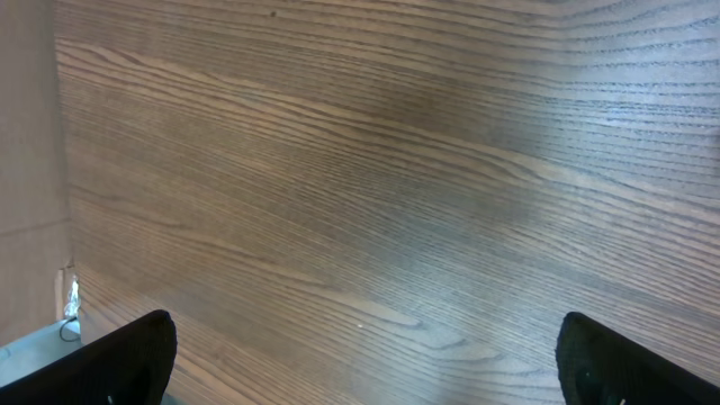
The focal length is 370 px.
Input: Could you work out the distance between the surface at column 59, row 215 and the surface at column 689, row 32 in meters? Roughly is fine.
Output: 0.64 metres
Input: Tell me the distance from the camera to the surface at column 689, row 32. In meters, please. Roughly is fine.
Output: 0.21 metres
Input: What distance is the surface at column 390, row 367 from the camera at in meters? Roughly is fine.
Output: 0.35 metres
Input: Please tell me the depth of the surface at column 470, row 384 as seen from the camera. In meters, please. Roughly is fine.
Output: 0.32 metres
Input: Please estimate how far the surface at column 557, row 142 lies from the surface at column 470, row 384. In meters, please. Roughly is fine.
Output: 0.22 metres
Input: i need the depth for the surface at column 59, row 215
In meters, please. Roughly is fine.
Output: 0.46 metres
